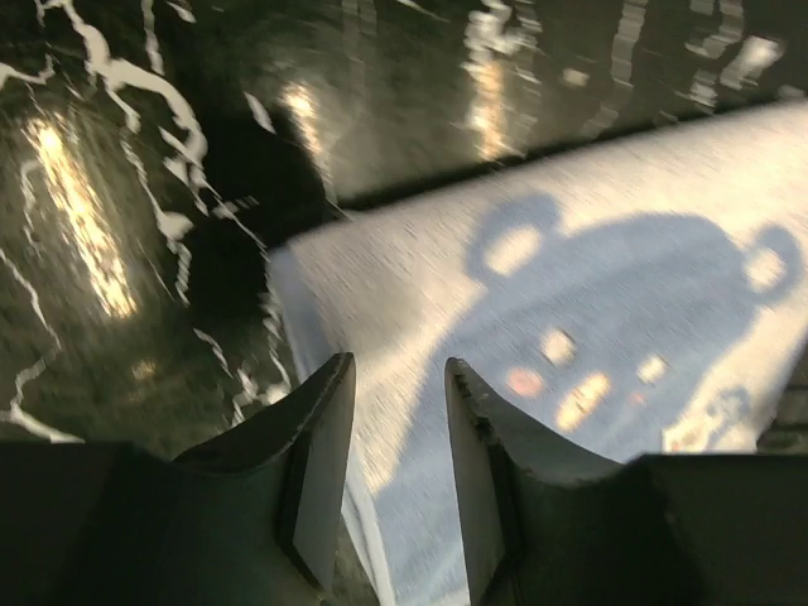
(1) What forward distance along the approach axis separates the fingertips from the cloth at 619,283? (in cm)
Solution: 5.7 cm.
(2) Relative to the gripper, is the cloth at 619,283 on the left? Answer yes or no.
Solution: No.
